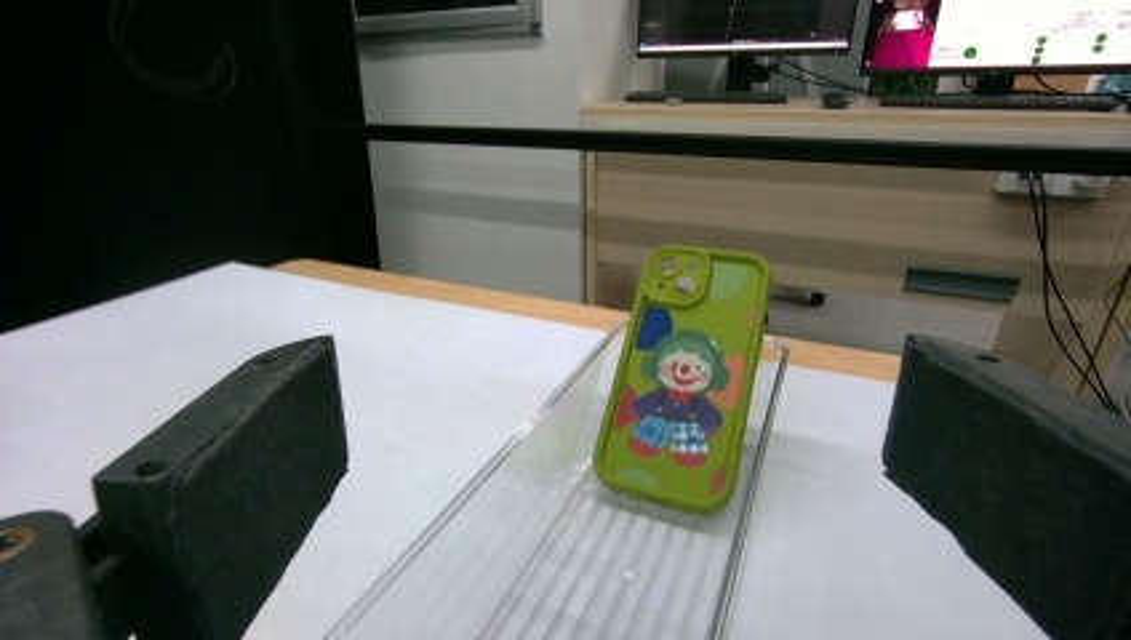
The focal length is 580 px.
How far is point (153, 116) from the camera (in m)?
1.34
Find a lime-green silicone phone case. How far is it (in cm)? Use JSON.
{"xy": [673, 428], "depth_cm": 31.8}
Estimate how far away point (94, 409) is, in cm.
40.9
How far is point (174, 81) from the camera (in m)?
1.36
